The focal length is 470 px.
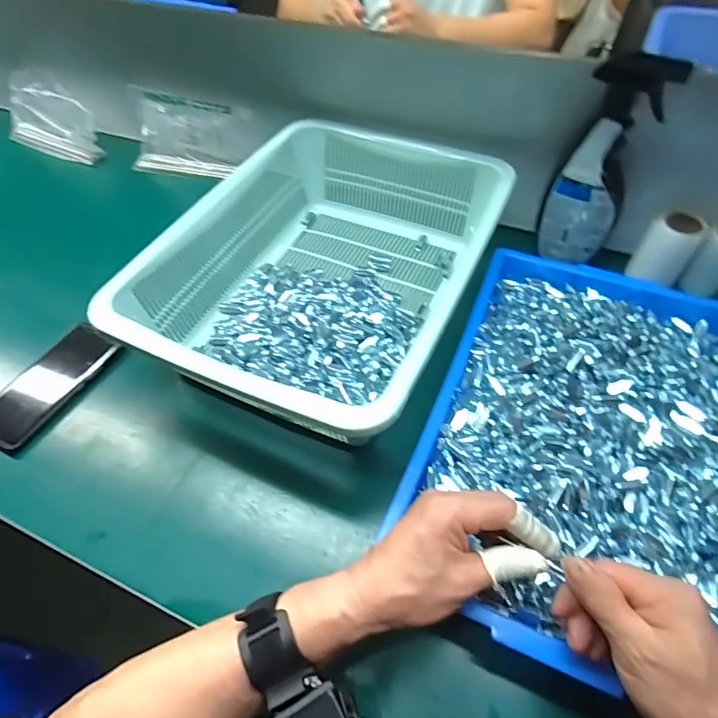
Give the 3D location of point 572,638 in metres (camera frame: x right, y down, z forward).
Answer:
(0.144, 0.188, 0.319)

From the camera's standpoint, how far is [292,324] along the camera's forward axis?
1.758 feet

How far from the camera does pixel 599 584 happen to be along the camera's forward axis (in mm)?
297

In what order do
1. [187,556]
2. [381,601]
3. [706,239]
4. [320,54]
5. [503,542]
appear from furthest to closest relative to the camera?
[320,54] > [706,239] > [187,556] > [503,542] > [381,601]

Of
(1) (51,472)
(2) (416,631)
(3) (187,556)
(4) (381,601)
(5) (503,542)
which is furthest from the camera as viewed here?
(1) (51,472)

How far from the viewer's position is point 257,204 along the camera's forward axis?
0.626 m

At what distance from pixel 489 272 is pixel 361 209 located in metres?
0.244

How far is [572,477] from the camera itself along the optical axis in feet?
1.383

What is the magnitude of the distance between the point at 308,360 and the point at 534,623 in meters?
0.308

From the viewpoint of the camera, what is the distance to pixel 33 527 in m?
0.436

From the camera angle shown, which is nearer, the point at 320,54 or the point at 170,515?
the point at 170,515

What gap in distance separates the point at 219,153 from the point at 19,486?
569mm

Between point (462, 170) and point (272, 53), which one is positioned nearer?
point (462, 170)

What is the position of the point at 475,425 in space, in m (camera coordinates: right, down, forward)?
(0.117, 0.067, 0.473)

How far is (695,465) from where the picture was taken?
42.5 cm

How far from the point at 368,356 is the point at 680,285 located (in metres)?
0.420

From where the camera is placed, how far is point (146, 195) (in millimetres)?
897

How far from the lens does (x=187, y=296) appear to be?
55.0 cm

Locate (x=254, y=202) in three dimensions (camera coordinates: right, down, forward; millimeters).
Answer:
(-137, -205, 617)

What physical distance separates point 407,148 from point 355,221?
4.83 inches

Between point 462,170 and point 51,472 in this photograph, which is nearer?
point 51,472

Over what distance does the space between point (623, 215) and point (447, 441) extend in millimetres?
373

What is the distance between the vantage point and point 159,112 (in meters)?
0.760
